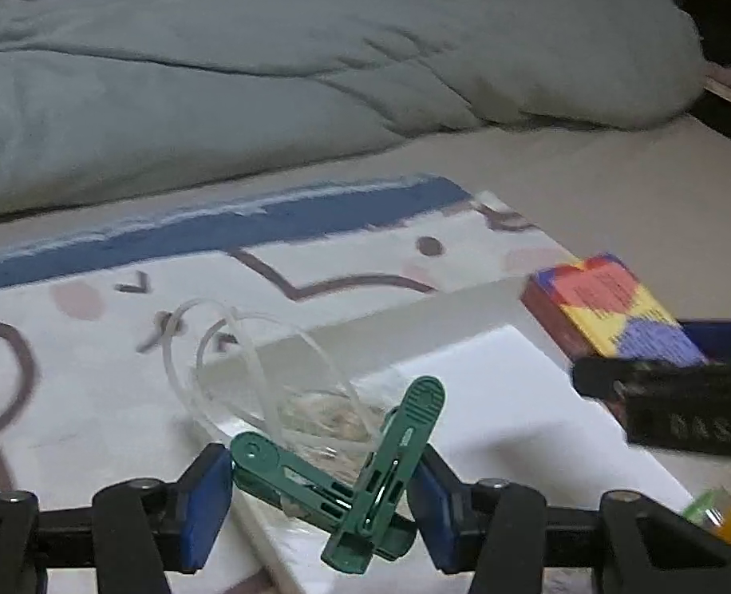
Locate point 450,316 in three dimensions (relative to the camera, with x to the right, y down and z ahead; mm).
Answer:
(60, 14, 420)

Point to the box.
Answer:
[609, 308]

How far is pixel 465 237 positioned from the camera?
549 mm

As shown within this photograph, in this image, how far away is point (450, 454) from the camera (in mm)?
350

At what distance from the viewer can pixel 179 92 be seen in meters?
0.58

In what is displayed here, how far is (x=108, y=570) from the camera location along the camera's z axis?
7.0cm

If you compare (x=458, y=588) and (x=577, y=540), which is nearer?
(x=577, y=540)

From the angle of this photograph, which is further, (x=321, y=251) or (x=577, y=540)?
(x=321, y=251)

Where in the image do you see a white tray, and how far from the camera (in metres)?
(513, 416), 0.387 metres

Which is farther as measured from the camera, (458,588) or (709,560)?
(458,588)

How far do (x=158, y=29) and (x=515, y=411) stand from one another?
534 millimetres

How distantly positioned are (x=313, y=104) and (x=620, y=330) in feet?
1.67

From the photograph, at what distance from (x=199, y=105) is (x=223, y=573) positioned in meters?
0.48

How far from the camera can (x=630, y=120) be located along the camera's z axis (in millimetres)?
973

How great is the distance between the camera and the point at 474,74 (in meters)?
0.78

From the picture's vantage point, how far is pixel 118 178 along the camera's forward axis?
54.6cm

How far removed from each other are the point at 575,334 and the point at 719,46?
1.37 metres

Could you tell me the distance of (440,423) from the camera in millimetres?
372

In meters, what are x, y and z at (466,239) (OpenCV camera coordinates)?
(0.094, -0.053, 0.546)
